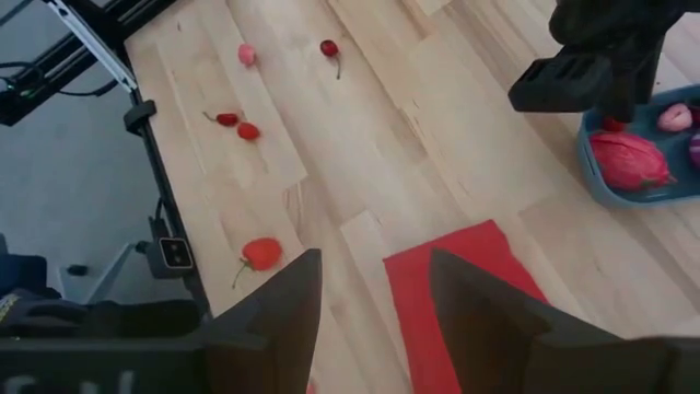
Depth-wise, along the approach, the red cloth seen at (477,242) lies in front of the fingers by twenty-three centimetres.
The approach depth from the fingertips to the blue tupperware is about twenty-four centimetres.
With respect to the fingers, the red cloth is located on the right.
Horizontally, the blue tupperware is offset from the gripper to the right.
